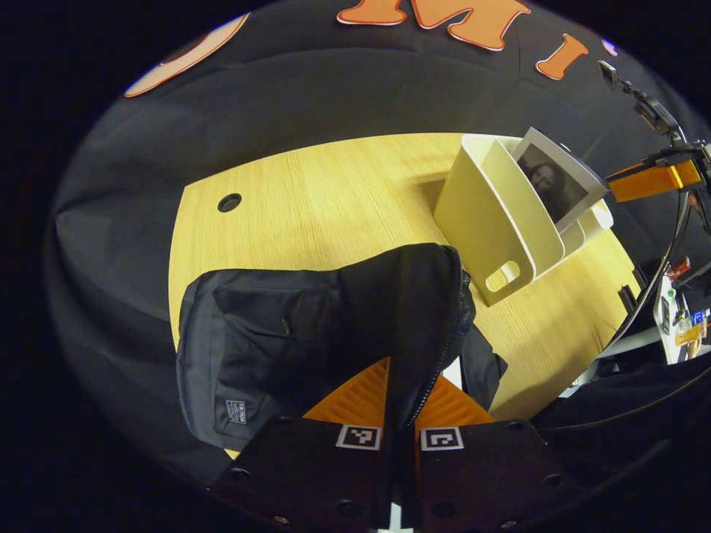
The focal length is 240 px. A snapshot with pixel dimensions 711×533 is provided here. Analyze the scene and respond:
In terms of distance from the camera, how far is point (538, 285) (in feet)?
1.242

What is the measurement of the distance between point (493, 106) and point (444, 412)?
81.9 cm

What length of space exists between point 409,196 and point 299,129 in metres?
0.329

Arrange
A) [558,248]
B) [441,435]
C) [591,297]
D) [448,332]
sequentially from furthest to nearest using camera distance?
[591,297] > [558,248] > [448,332] > [441,435]

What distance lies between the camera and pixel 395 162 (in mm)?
523

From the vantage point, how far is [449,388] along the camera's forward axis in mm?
97

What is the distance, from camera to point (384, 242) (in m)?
0.420

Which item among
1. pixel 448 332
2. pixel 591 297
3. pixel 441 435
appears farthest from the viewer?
pixel 591 297

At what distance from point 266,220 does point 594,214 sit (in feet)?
2.091

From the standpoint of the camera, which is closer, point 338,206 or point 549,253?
point 549,253

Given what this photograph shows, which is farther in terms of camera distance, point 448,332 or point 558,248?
point 558,248

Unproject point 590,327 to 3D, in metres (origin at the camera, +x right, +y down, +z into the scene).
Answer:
(0.531, 0.163, 0.324)

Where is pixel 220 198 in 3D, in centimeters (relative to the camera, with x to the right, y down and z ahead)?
(-33.0, -18.0, 48.0)

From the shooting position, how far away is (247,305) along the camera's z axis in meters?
0.301

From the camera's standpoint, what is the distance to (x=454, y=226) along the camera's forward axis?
386mm

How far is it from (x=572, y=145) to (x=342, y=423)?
4.439ft

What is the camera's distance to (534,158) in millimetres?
275

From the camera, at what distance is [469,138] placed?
11.14 inches

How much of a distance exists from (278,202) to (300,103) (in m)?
0.256

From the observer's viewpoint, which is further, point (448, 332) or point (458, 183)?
point (458, 183)

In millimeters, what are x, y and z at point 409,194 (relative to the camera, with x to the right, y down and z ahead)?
(111, -176, 474)

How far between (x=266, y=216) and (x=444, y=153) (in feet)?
1.605

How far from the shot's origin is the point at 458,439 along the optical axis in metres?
0.056
